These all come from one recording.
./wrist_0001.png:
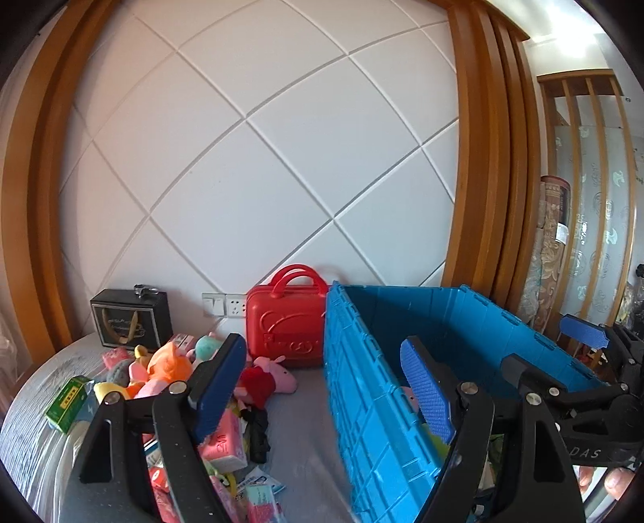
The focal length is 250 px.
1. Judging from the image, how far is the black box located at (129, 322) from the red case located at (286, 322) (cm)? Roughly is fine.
50 centimetres
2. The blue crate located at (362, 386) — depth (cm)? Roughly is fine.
29 centimetres
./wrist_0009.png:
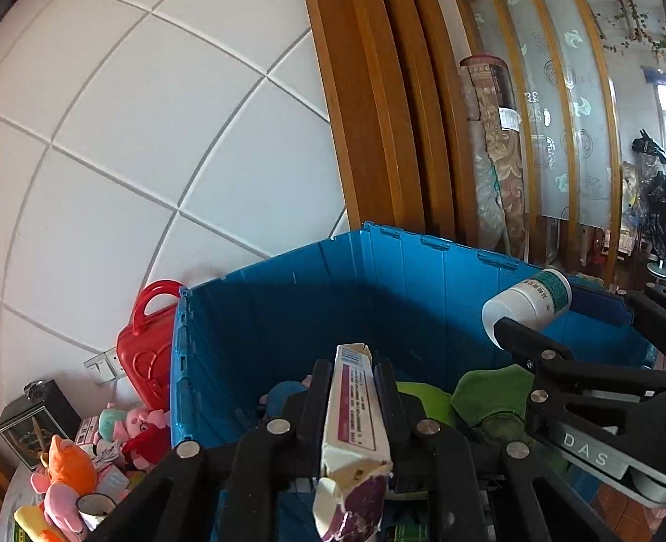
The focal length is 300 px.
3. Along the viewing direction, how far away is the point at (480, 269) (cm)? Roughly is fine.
35 centimetres
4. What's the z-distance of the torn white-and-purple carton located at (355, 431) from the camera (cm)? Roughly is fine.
7 centimetres
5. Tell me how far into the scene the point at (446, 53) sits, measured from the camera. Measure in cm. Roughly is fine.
71 centimetres
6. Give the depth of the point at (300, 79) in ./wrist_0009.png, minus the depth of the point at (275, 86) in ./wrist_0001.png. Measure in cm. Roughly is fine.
11 centimetres
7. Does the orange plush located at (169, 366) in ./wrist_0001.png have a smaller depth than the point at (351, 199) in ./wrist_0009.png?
yes
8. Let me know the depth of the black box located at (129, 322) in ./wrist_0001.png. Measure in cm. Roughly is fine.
57 centimetres
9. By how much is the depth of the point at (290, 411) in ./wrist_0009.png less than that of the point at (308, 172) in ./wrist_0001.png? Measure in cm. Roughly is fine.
60 centimetres
